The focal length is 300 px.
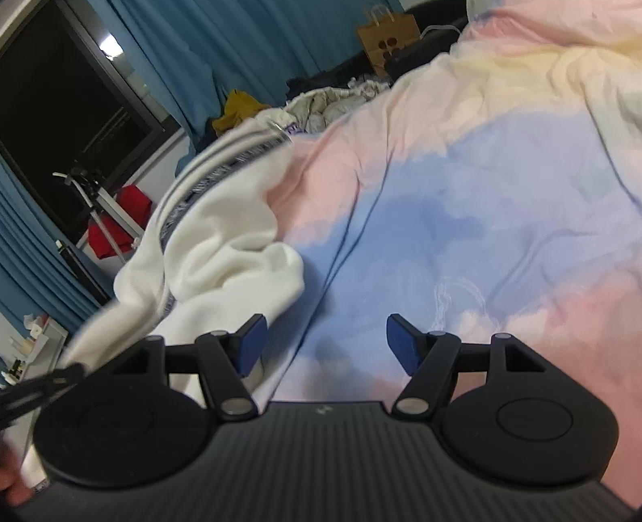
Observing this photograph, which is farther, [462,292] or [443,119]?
[443,119]

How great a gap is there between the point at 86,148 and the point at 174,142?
65.0cm

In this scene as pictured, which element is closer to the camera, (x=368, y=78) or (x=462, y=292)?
(x=462, y=292)

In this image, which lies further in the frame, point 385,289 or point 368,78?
point 368,78

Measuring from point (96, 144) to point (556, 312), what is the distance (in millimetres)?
2026

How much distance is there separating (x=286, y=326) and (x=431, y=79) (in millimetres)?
459

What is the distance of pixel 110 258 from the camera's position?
4.681 feet

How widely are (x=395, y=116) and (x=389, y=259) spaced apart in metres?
0.259

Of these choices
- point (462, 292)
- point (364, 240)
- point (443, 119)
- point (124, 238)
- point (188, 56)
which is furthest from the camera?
point (124, 238)

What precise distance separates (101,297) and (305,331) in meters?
1.266

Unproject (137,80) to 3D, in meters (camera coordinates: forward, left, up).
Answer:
(1.250, 1.062, 1.026)

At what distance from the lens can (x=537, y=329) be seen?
143 mm

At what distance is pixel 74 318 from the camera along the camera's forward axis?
56.93 inches

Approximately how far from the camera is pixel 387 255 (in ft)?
0.808

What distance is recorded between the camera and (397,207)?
11.00 inches

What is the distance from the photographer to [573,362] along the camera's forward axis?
0.118 meters

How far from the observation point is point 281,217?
348 mm

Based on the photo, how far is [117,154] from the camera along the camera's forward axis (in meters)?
1.394

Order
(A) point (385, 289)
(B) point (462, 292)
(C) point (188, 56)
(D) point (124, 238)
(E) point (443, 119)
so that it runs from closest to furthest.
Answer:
(B) point (462, 292) < (A) point (385, 289) < (E) point (443, 119) < (C) point (188, 56) < (D) point (124, 238)

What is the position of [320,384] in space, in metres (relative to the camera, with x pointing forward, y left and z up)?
(0.192, 0.000, -0.084)

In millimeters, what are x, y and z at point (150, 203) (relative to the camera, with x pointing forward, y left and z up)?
(1425, 928, 306)

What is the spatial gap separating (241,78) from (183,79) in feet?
0.994

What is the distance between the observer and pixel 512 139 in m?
0.247
